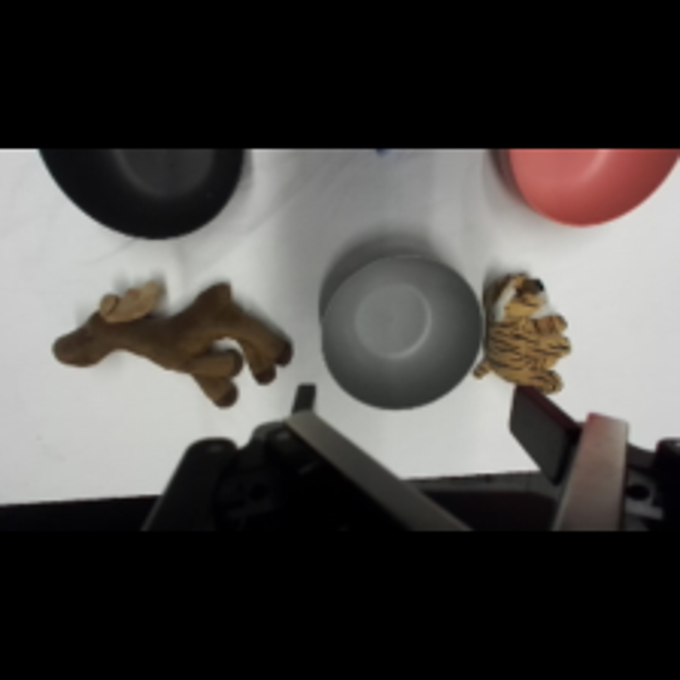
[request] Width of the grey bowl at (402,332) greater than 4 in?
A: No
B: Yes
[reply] B
